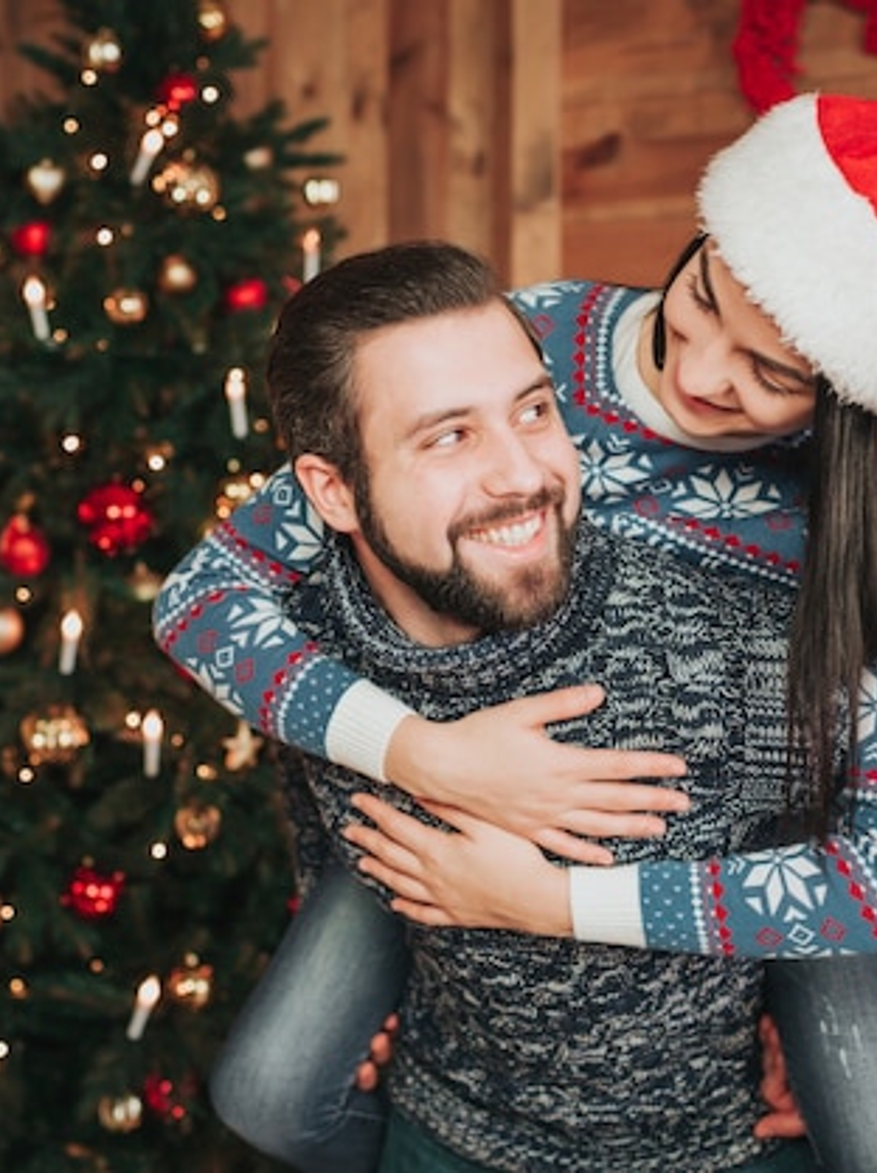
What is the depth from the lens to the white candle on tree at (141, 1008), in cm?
256.4
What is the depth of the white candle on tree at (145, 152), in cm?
264.8
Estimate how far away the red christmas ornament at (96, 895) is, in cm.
260.5
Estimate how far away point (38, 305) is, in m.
2.615
